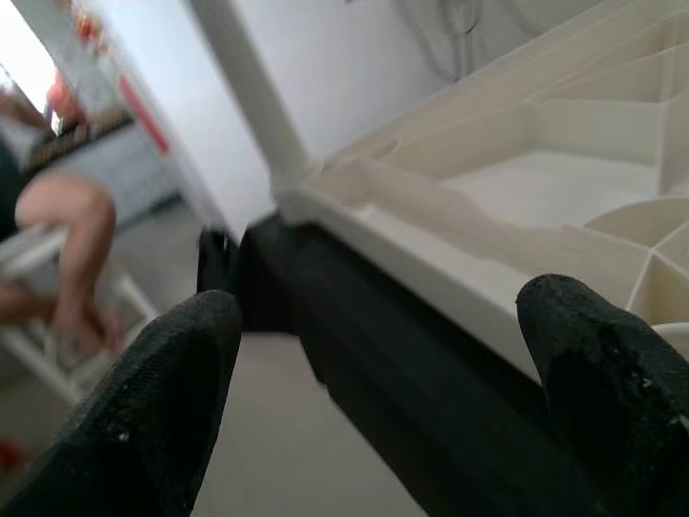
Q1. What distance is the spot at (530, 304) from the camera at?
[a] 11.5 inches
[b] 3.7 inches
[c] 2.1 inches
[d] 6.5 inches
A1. b

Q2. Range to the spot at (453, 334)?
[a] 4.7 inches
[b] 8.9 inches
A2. b

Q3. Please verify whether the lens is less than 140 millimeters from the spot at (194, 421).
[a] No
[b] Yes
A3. b

